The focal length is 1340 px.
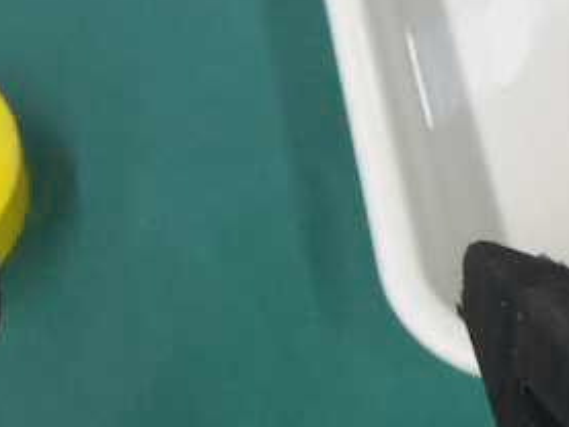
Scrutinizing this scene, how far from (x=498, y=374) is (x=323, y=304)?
20.2 cm

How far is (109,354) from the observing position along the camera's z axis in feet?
1.091

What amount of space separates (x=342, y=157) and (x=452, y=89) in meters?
0.039

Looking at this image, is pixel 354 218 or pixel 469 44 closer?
pixel 354 218

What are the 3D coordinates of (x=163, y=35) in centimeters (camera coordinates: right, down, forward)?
(-3.5, -5.1, 38.3)

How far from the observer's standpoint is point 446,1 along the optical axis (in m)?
0.391

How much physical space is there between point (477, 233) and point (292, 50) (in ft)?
0.251

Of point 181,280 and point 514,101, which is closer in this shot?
point 181,280

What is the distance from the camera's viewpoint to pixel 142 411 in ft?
1.067

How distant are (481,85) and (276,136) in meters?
0.060

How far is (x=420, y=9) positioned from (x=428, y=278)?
0.369ft

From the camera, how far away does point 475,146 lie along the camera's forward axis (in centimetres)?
36.6

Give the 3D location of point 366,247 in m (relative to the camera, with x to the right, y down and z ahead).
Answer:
(0.021, 0.009, 0.350)

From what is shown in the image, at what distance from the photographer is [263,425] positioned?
324 millimetres

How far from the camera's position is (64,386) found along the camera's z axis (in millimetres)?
328

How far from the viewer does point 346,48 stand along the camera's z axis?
332 mm

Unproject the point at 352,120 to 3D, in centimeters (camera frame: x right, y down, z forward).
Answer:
(1.6, -2.3, 32.4)

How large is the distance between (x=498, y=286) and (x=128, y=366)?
8.09 inches

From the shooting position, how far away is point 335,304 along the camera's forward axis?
0.341m

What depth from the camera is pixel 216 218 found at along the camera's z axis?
35.3 centimetres
